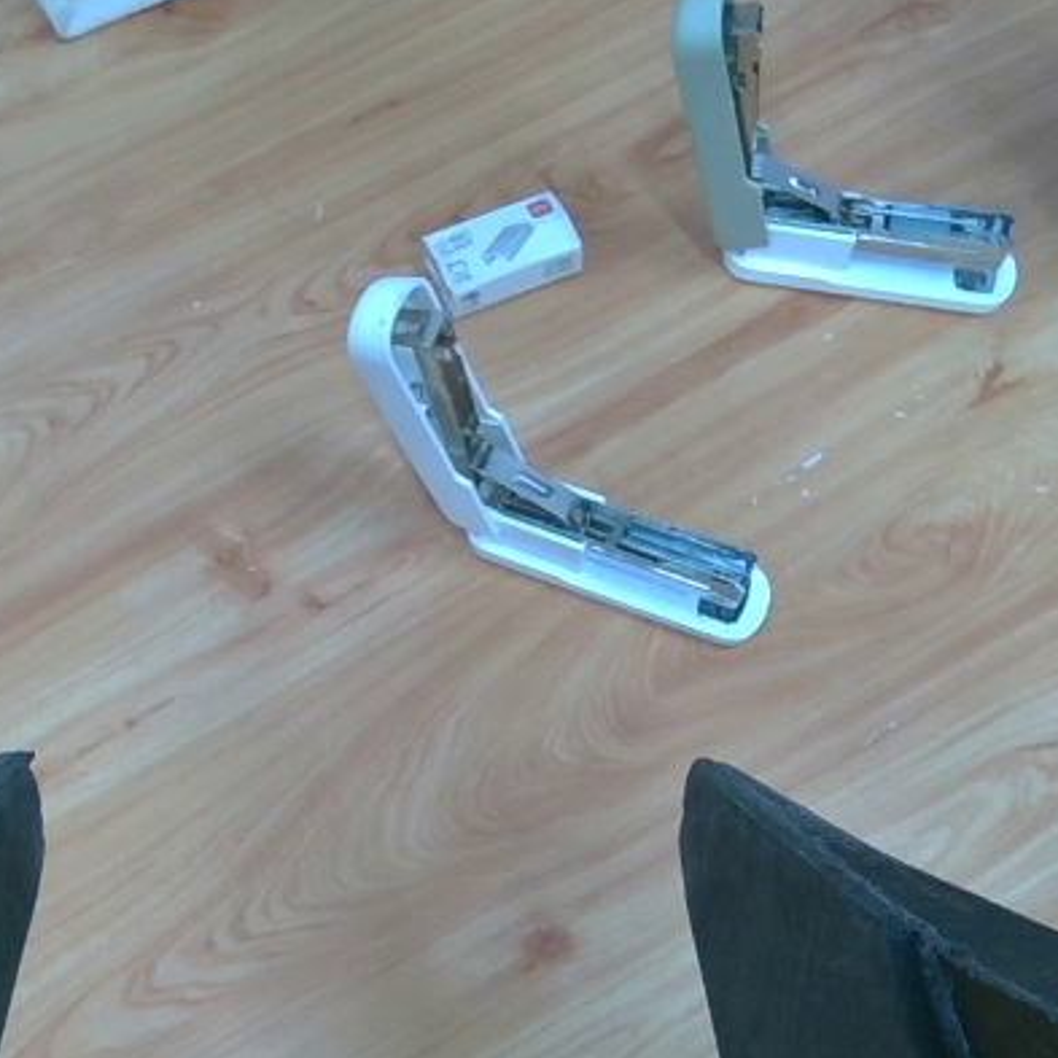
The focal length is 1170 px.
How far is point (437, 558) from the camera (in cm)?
41.6
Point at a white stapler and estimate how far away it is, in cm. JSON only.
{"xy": [534, 520], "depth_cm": 38.7}
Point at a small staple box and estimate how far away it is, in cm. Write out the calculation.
Pixel: (510, 251)
Endpoints: (490, 211), (519, 292)
Span in the image = √((519 − 490)² + (292 − 211)²) = 86 px
Actual span ≈ 3.4 cm
Distance from the camera = focal length × actual span ÷ span in the image = 1170 × 3.4 ÷ 86 = 46.3 cm
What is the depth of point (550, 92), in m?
0.488
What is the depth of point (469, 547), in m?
0.417
